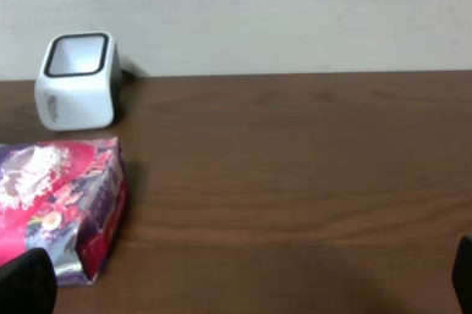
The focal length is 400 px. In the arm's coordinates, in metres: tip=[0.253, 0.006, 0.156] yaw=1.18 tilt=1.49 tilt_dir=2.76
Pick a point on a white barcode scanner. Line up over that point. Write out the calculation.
White barcode scanner: pixel (80, 76)
Spot straight below the gripper: below the image
Error right in the image ≈ -0.202 m
Error up in the image ≈ 0.371 m
Image right, in the arm's axes = (cos(yaw), sin(yaw)) = (cos(1.18), sin(1.18)) = (0.381, 0.925)
Image up, in the arm's axes = (-sin(yaw), cos(yaw)) = (-0.925, 0.381)
Move = error right × image right + error up × image up = -0.202 × (0.381, 0.925) + 0.371 × (-0.925, 0.381) = (-0.420, -0.045) m
Target = tip + move = (0.253, 0.006) + (-0.420, -0.045) = (-0.167, -0.039) m
Length of the move = √((-0.420)² + (-0.045)²) = 0.422 m
Lined up before moving (within 0.02 m)? 0.422 ≥ 0.02, so no
